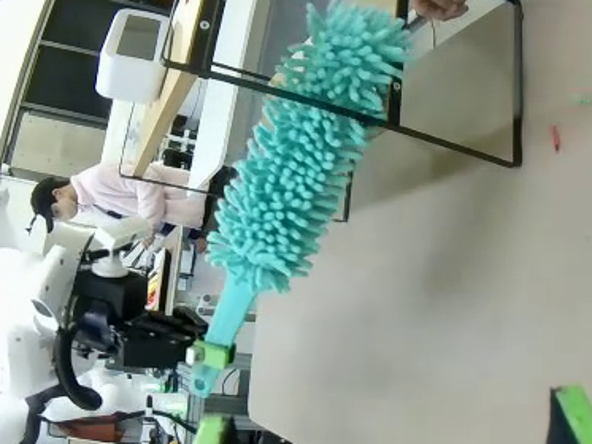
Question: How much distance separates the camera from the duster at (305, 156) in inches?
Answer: 17.2 inches

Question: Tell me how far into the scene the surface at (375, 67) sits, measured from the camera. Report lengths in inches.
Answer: 16.6 inches

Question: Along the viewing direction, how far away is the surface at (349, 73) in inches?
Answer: 16.7 inches

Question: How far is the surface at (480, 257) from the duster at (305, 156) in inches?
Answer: 9.8 inches

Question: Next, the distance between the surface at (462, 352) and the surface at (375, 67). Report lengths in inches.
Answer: 12.9 inches

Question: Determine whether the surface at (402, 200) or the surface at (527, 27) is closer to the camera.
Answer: the surface at (527, 27)

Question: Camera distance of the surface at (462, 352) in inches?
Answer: 23.1 inches

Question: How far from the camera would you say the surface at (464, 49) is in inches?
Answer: 25.9 inches

